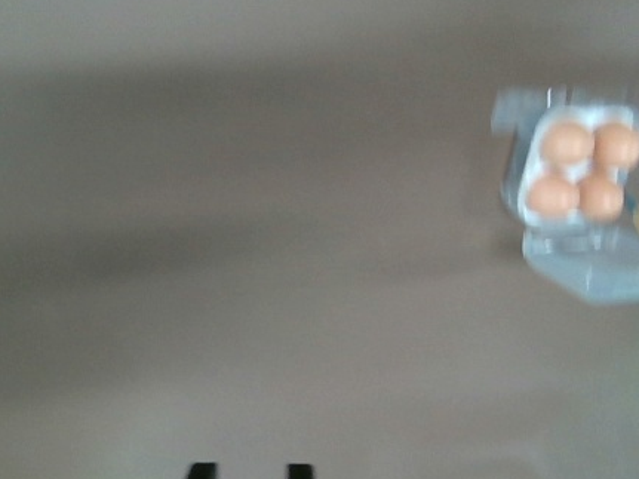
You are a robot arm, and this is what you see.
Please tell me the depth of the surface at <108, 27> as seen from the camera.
37.7 cm

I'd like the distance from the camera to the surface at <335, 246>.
50.3 cm

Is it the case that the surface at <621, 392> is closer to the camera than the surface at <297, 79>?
no

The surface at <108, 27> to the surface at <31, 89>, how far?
6.6 cm

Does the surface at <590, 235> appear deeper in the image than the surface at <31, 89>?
yes

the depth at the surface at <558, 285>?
61.0 cm

